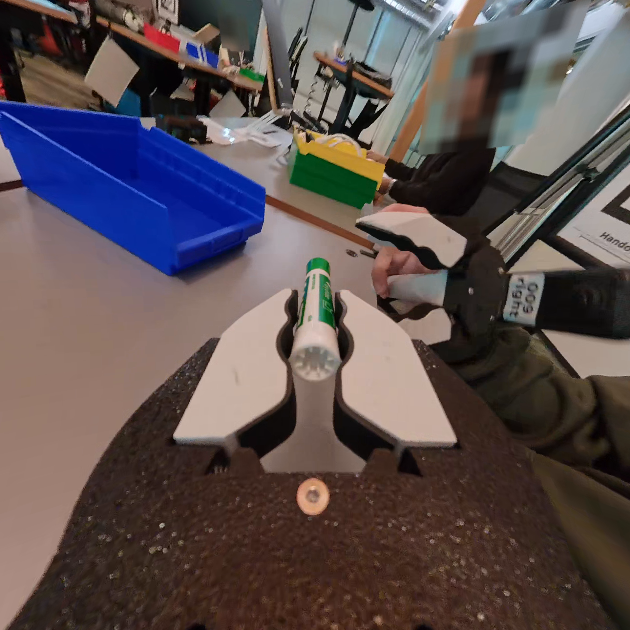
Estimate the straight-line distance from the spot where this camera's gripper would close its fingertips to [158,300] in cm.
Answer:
26.7

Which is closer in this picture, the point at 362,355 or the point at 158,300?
the point at 362,355

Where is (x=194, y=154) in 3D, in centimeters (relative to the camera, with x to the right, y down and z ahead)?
(-21.6, -28.7, 47.2)

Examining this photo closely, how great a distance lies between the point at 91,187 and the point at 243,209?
0.710ft

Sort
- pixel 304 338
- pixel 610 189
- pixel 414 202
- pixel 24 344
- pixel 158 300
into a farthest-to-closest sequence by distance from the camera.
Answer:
pixel 414 202
pixel 610 189
pixel 158 300
pixel 24 344
pixel 304 338

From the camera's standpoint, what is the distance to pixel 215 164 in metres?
0.465

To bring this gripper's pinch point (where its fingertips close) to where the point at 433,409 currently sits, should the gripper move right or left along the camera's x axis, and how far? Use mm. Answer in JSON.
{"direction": "right", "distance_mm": 31}

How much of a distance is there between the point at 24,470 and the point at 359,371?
248 mm

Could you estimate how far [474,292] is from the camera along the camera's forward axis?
0.210 metres

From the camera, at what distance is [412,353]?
8.7 centimetres

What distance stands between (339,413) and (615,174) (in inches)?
29.78

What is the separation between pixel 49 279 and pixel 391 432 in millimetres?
392

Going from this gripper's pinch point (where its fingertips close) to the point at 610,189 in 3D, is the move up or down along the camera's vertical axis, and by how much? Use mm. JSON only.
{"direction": "up", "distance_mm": 226}

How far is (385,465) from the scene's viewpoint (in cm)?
5.7

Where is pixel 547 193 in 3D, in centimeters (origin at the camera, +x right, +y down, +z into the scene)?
(65.5, -34.3, 74.6)

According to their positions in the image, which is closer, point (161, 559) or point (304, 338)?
point (161, 559)

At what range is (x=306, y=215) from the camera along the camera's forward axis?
70.5 centimetres

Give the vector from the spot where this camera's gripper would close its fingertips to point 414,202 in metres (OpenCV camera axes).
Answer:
(0.450, -0.495, 1.047)

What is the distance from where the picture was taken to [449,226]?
7.50 inches

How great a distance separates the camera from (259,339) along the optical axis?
0.092m

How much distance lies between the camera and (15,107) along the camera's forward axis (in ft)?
1.108

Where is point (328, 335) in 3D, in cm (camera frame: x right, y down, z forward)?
(0.6, 0.8, 10.5)

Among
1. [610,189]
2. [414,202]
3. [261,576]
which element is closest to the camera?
[261,576]

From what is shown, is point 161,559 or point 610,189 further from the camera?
point 610,189

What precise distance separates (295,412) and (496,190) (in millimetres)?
1493

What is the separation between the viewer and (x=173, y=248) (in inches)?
12.74

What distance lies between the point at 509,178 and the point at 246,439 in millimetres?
1545
